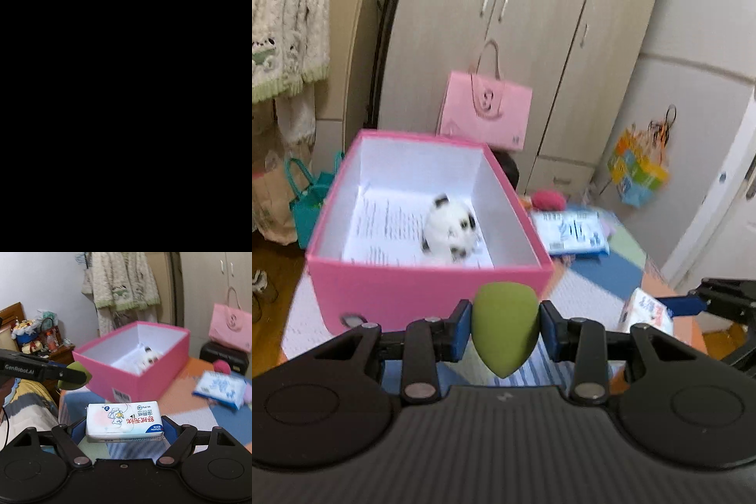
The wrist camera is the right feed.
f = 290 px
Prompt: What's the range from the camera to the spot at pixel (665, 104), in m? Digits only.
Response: 0.923

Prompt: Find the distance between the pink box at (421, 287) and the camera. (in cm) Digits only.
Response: 21.6

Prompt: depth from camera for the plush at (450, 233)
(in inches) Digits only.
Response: 13.2

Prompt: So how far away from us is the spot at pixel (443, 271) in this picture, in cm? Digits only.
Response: 21.0

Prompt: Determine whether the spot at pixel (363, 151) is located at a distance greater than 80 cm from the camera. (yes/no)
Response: No.

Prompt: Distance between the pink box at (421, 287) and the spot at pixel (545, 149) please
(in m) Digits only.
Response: 1.161

